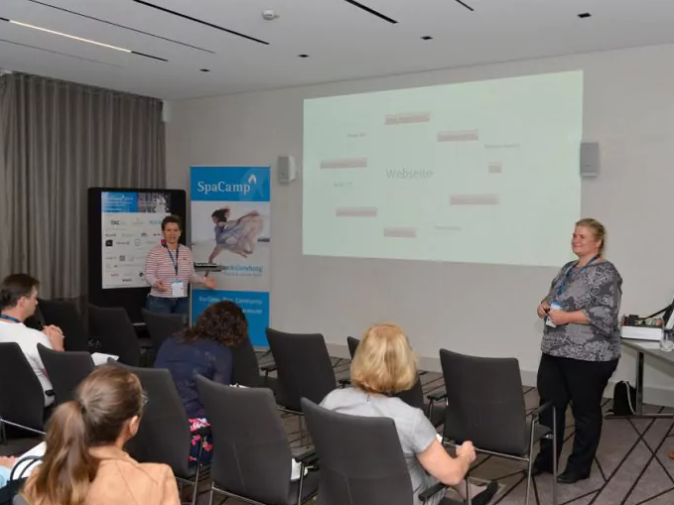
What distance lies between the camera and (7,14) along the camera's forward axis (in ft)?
15.9

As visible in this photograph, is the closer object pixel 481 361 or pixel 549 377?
pixel 481 361

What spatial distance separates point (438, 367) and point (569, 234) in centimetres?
184

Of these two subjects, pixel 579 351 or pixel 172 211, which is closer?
pixel 579 351

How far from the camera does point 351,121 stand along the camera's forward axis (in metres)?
7.08

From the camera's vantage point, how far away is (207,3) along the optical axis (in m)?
4.48

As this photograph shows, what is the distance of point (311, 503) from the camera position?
300 centimetres

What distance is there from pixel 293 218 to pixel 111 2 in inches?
138

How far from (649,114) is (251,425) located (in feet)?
14.6

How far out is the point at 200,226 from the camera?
8102mm

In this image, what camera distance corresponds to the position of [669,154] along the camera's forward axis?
5.39m

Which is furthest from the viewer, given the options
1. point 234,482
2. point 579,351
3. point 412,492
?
point 579,351

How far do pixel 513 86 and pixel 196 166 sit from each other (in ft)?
13.1

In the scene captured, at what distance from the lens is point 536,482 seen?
380cm

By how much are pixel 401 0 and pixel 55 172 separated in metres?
4.68

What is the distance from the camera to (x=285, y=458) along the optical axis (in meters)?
2.66

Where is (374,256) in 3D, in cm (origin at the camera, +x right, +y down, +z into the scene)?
(40, 4, 704)

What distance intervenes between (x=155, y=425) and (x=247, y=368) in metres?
1.29

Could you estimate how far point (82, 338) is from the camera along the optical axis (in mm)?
5296

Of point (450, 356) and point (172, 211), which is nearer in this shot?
point (450, 356)

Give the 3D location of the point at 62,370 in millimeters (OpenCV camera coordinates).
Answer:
(-1390, 597, 3417)

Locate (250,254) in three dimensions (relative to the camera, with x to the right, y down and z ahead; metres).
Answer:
(-1.01, 0.02, 7.82)

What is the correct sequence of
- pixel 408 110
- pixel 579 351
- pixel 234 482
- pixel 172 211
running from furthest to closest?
pixel 172 211 > pixel 408 110 > pixel 579 351 > pixel 234 482
